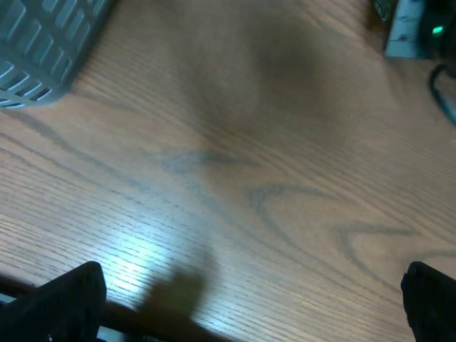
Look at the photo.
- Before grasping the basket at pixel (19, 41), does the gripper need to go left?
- yes
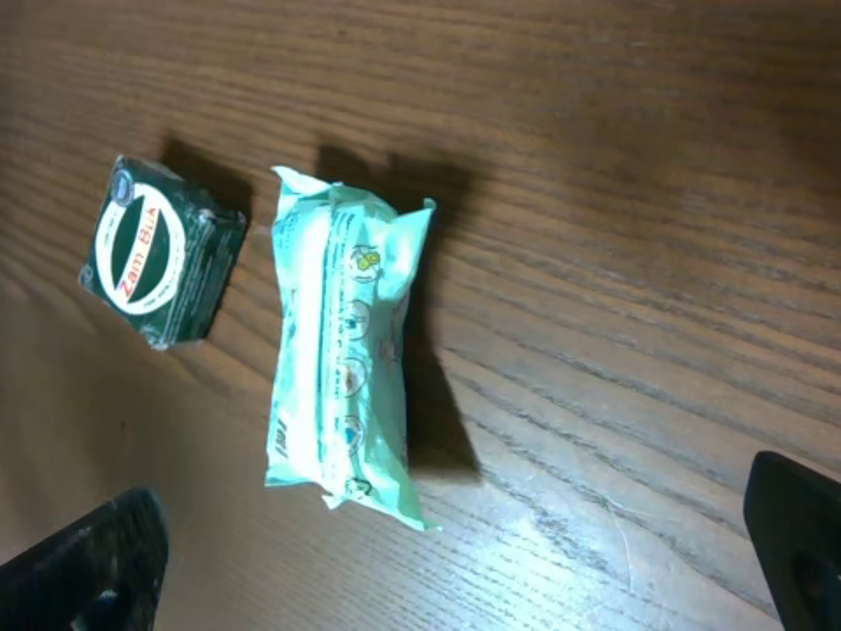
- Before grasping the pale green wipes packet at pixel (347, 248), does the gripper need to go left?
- yes
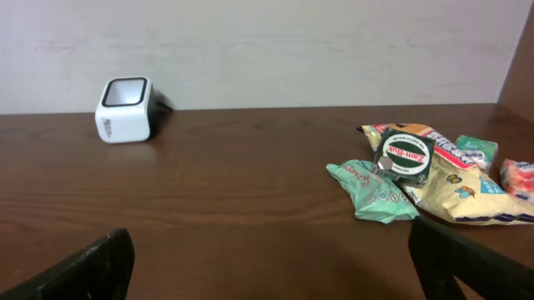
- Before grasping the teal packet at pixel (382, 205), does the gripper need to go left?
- no
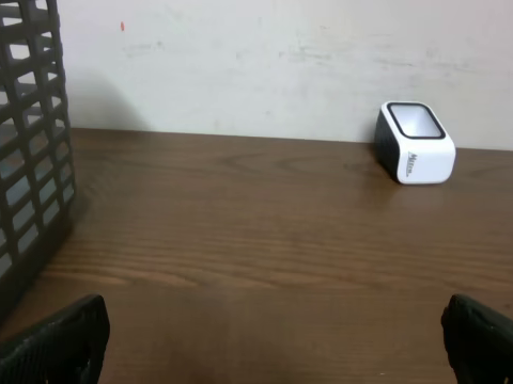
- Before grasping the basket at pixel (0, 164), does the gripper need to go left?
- yes
